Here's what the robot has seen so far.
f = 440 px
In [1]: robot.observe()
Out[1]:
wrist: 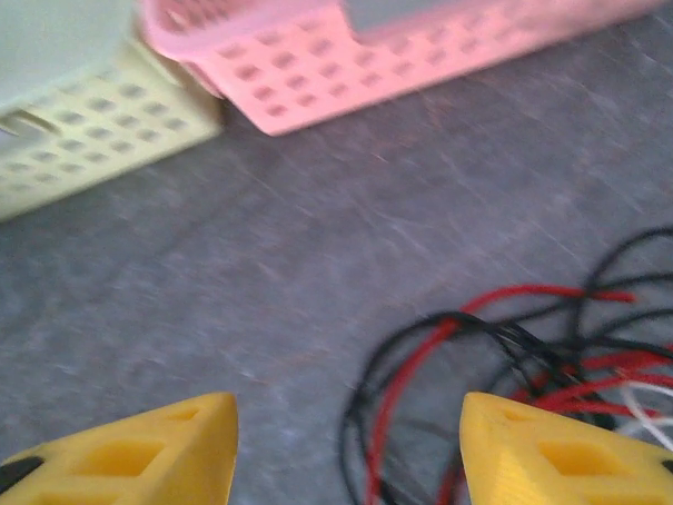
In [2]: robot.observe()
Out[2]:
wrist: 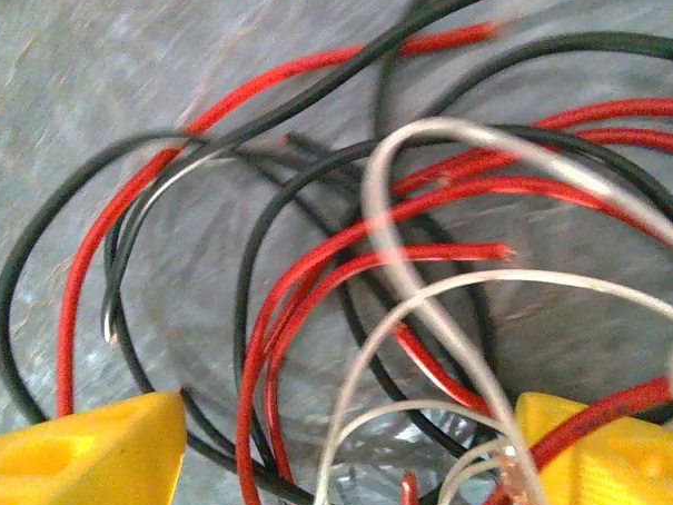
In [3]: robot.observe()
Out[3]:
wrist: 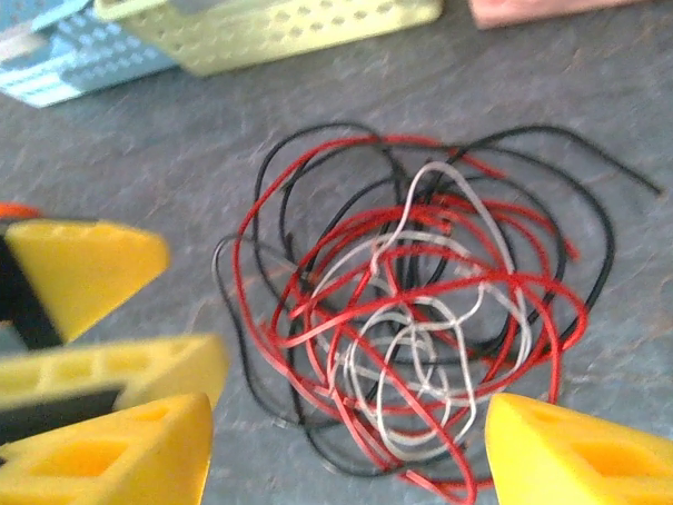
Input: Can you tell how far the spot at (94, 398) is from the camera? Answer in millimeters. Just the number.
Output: 98
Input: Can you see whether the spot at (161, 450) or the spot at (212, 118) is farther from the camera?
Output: spot at (212, 118)
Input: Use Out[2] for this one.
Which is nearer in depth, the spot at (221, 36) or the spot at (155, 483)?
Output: spot at (155, 483)
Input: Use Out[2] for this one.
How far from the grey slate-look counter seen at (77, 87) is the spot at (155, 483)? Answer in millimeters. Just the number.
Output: 112
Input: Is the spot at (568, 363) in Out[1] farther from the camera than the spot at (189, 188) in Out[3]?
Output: Nope.
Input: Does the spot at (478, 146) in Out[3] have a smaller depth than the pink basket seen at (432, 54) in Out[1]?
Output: Nope.
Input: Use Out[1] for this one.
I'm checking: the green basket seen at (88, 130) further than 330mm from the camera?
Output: Nope.
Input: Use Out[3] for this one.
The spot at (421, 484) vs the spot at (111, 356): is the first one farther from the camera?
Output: Yep.
